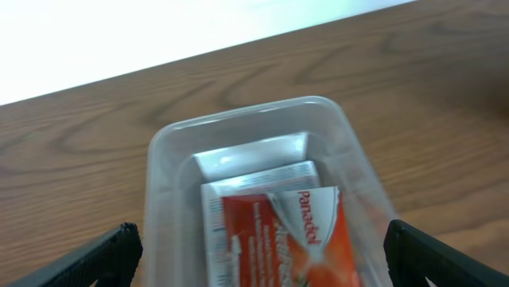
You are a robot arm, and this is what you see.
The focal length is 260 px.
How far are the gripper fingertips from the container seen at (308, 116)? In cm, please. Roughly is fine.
12 cm
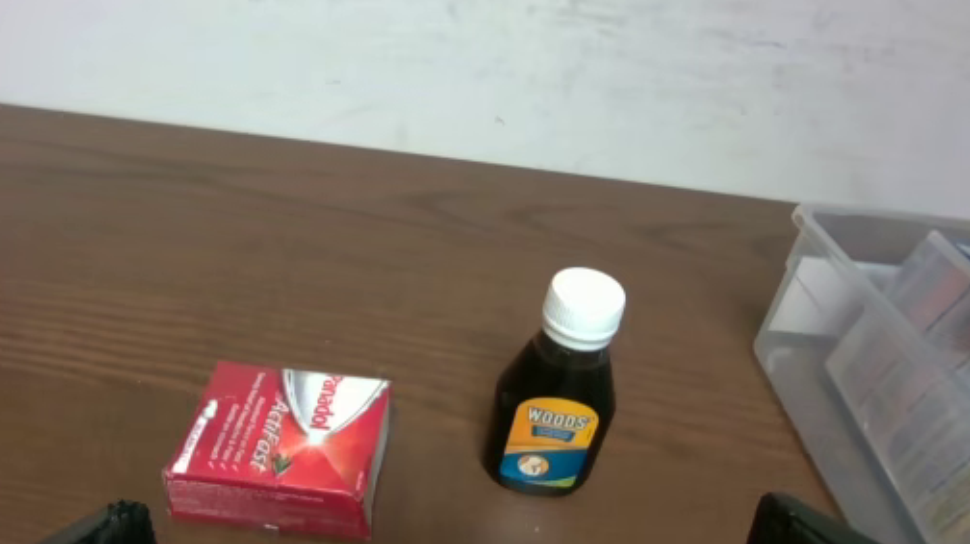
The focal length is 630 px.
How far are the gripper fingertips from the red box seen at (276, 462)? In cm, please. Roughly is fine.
18 cm
